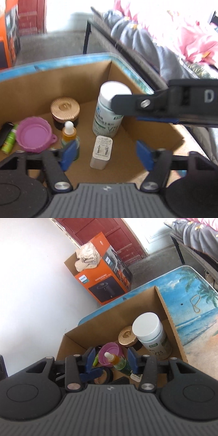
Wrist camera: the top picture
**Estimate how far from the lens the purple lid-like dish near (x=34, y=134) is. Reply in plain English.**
The distance between the lens and the purple lid-like dish near (x=34, y=134) is 25.8 centimetres.

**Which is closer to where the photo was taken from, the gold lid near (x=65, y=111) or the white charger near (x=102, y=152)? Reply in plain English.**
The nearer to the camera, of the gold lid near (x=65, y=111) and the white charger near (x=102, y=152), is the white charger.

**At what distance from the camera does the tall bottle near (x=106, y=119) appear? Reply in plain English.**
The image puts the tall bottle near (x=106, y=119) at a depth of 24.9 centimetres.

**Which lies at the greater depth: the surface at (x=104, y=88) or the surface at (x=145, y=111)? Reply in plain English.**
From the camera's viewpoint, the farther of the surface at (x=104, y=88) and the surface at (x=145, y=111) is the surface at (x=104, y=88).

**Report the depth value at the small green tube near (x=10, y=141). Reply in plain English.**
Looking through the camera, the small green tube near (x=10, y=141) is about 22.8 centimetres away.

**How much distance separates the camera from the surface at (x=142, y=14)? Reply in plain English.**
The z-distance from the camera to the surface at (x=142, y=14) is 72.3 centimetres.

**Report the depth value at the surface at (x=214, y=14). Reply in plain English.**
The camera is separated from the surface at (x=214, y=14) by 153.2 centimetres.

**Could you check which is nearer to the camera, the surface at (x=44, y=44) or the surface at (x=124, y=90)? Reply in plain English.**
The nearer to the camera, of the surface at (x=44, y=44) and the surface at (x=124, y=90), is the surface at (x=124, y=90).

